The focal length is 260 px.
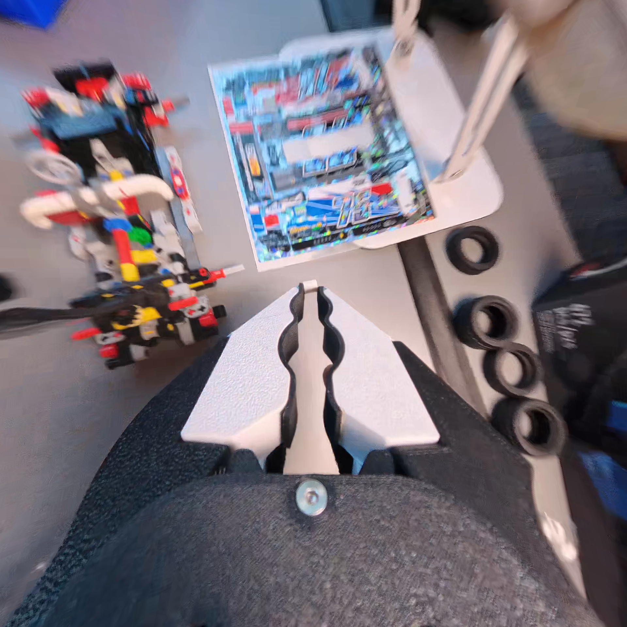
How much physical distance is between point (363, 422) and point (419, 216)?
211mm

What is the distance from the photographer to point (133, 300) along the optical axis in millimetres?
141

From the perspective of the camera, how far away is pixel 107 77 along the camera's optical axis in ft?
0.669

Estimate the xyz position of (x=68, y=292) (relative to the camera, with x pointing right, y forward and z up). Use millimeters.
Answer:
(-184, 198, 16)

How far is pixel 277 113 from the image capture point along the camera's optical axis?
24.4 cm

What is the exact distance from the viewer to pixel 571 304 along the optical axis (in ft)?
0.660

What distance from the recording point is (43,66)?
0.231 metres

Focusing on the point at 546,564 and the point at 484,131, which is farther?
the point at 484,131

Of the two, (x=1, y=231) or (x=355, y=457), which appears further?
(x=1, y=231)

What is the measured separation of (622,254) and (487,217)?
0.098 metres

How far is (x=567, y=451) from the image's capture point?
205 mm

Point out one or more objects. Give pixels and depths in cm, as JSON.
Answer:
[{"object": "sticker sheet", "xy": [322, 152], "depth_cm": 23.8}]

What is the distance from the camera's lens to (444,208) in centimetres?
24.2

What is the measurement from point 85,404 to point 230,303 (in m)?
0.121

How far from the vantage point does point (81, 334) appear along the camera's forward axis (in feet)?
0.495

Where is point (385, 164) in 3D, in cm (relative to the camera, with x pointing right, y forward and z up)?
(6.4, 23.6, 13.4)

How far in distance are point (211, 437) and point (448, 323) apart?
0.217 metres

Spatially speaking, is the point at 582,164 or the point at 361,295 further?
the point at 582,164
